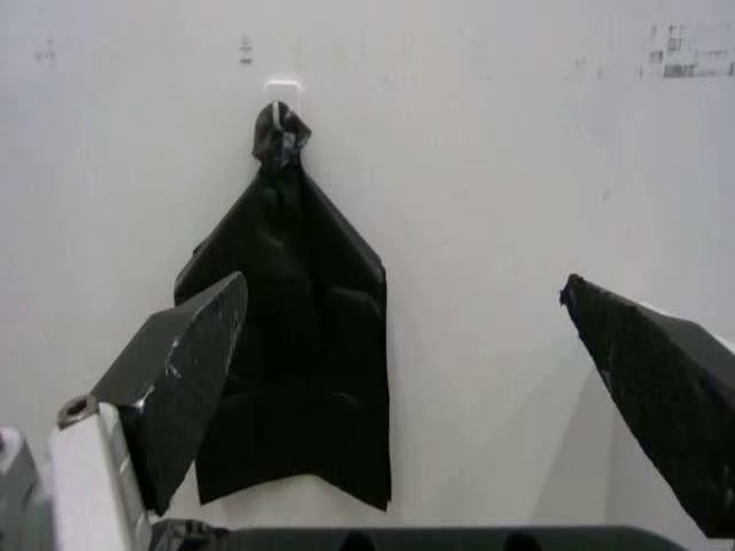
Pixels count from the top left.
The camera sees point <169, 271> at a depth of 21.5 inches.
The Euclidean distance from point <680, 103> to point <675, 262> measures 6.4 inches.
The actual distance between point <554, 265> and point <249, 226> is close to 16.7 inches.
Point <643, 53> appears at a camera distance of 19.2 inches.
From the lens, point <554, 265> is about 20.6 inches away.
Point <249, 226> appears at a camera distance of 19.6 inches.
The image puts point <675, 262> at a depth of 20.4 inches.
